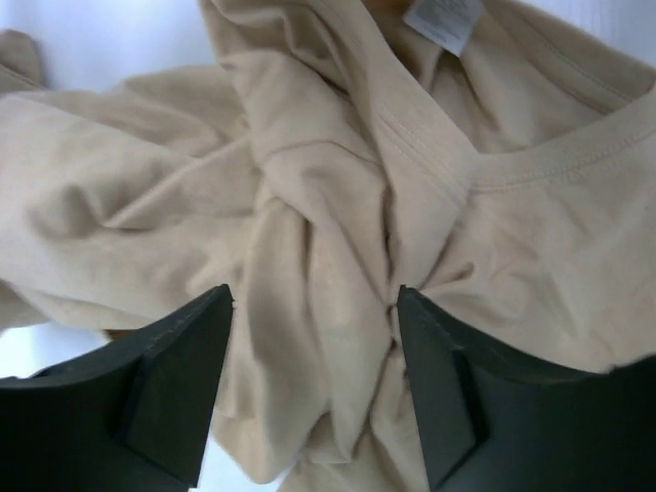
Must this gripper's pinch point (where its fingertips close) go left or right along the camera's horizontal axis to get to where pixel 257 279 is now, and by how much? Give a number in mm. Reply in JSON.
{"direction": "left", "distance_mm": 23}

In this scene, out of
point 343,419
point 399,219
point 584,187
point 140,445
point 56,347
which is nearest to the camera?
point 140,445

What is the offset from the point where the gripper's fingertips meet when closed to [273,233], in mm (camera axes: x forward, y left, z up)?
(12, 17, 24)

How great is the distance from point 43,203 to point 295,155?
98 millimetres

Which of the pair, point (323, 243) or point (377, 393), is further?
point (377, 393)

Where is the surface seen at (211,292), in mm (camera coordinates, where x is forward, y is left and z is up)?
(137, 41, -16)

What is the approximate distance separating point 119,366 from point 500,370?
0.231 feet

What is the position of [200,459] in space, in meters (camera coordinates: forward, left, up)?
(0.115, 0.038, -0.062)

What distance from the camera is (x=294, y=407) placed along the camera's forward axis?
16.1cm

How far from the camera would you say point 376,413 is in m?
0.179

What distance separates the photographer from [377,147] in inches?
6.16

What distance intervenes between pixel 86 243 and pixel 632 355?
0.248 m

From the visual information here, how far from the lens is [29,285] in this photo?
16.1 cm

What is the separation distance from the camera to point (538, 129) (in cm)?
19.5

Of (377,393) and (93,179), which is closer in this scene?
(93,179)

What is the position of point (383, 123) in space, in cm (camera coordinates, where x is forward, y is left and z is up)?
(15.2, -2.0, 4.7)

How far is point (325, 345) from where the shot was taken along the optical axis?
153mm

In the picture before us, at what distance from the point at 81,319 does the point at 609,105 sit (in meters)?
0.261

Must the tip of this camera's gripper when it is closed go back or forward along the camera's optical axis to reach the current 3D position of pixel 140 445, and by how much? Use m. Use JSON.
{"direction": "back", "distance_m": 0.071}

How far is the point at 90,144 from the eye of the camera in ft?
0.543

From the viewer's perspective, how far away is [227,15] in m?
0.168

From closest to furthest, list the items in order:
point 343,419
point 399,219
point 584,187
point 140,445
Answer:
point 140,445
point 399,219
point 343,419
point 584,187

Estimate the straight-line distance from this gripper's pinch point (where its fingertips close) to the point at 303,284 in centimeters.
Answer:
1.5

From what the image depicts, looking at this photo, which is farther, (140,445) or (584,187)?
(584,187)

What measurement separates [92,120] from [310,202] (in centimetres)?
12.2

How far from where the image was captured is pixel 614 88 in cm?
18.7
